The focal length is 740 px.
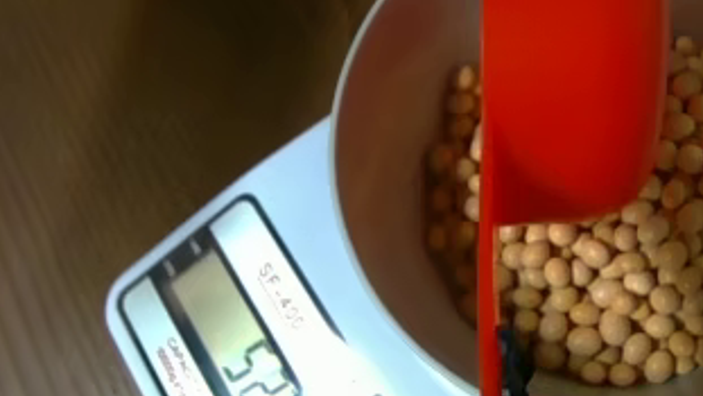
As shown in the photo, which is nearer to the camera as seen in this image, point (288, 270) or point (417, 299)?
point (417, 299)

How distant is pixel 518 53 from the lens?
11.0cm

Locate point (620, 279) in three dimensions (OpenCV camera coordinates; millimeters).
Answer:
(61, 19, 160)

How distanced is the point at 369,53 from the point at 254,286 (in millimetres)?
89

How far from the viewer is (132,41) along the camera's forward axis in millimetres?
289

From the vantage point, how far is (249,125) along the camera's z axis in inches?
10.35

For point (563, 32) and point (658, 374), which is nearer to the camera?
point (563, 32)

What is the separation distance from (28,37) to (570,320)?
0.778ft

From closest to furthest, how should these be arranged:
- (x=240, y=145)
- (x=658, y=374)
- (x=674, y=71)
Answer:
(x=658, y=374) < (x=674, y=71) < (x=240, y=145)

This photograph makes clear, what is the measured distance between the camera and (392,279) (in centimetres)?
15.2

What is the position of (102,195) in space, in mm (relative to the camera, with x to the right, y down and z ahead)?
(-83, 0, 272)

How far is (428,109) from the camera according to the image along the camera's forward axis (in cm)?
18.1

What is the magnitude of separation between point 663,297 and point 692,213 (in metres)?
0.020

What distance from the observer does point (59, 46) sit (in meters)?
0.298

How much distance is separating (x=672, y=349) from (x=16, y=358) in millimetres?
211

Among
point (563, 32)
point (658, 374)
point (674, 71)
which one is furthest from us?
point (674, 71)

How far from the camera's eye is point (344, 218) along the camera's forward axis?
0.149m

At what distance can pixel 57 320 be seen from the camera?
0.262 m

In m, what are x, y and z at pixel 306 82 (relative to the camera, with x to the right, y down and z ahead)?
(-0.014, -0.040, 0.262)

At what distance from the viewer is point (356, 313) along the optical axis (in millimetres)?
207

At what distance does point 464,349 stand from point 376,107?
5.6 cm

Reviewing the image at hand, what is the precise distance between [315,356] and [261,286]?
2.7 cm

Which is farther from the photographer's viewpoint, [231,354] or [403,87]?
[231,354]
